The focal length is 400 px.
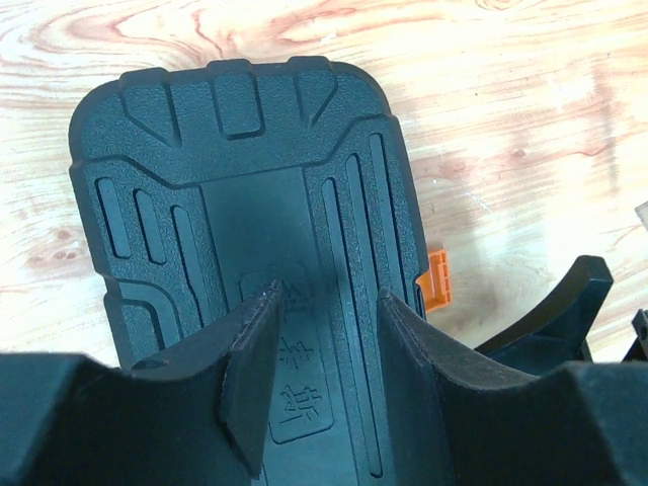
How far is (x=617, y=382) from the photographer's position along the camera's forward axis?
33 mm

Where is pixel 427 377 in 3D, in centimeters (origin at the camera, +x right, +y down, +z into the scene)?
(1.7, 2.3, 7.0)

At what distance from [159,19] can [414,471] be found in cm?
23.1

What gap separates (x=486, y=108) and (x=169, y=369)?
0.249m

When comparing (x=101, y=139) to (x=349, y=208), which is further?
(x=349, y=208)

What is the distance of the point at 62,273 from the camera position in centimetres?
20.6

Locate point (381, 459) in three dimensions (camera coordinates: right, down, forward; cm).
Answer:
(2.4, 10.0, 18.5)

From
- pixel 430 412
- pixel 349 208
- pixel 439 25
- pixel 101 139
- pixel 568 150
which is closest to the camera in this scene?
pixel 430 412

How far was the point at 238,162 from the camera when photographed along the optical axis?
154mm

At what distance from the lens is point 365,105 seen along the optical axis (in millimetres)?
166

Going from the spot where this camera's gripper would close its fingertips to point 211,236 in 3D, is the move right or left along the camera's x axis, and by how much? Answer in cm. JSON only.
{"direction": "left", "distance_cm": 4.6}

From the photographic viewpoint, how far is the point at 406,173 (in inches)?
6.89

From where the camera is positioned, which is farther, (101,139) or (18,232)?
(18,232)

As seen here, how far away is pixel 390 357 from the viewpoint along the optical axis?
0.110 m

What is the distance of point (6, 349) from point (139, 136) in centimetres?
14.9

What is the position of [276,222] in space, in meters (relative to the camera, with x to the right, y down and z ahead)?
(-0.022, -0.010, 0.160)

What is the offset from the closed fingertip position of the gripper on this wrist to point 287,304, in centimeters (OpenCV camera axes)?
(-1.7, 0.6, 1.7)

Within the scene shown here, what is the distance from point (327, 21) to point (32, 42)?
0.150 m

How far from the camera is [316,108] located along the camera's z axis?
0.161m

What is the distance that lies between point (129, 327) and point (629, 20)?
35.8 cm

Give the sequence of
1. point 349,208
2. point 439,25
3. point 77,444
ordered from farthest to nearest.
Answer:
point 439,25, point 349,208, point 77,444

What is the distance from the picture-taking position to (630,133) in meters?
0.280

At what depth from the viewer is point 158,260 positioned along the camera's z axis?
149 mm

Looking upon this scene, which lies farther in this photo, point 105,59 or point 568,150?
point 568,150

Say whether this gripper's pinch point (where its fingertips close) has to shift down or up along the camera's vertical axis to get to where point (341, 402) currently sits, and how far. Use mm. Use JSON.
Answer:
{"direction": "down", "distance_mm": 52}

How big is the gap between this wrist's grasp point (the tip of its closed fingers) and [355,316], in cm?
3.1

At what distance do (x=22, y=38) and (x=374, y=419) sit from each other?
24.9cm
